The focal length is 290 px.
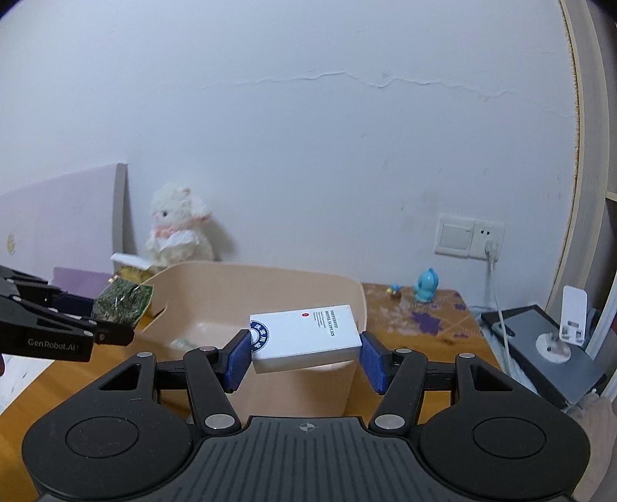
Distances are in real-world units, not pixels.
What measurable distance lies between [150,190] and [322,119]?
0.470m

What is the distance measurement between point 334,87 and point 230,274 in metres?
0.429

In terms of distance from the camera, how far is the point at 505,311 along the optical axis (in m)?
0.592

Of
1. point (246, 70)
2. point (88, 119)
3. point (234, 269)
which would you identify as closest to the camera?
point (234, 269)

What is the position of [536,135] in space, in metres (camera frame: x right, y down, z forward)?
(0.538, -0.318, 0.459)

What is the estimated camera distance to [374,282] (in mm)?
667

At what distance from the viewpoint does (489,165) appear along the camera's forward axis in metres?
0.517

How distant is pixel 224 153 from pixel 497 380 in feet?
2.152

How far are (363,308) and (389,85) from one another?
18.45 inches

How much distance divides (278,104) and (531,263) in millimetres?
722

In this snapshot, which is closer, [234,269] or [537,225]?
[234,269]

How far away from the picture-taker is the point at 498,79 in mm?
430

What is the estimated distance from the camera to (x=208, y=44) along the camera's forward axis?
19.42 inches

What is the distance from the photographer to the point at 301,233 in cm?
64.8

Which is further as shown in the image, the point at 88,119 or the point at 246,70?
the point at 88,119

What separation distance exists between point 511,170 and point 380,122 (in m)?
0.324

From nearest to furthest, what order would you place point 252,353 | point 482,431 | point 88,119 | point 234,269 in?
point 482,431 < point 252,353 < point 234,269 < point 88,119

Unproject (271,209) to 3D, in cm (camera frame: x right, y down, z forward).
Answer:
(-8.2, -13.9, 63.6)

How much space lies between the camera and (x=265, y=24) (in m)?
0.463

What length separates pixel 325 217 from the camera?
0.626 meters

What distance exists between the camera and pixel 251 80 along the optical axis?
0.525 m

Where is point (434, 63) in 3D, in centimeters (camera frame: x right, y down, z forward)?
(26.8, -43.9, 45.1)

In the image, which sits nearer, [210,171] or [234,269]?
[234,269]
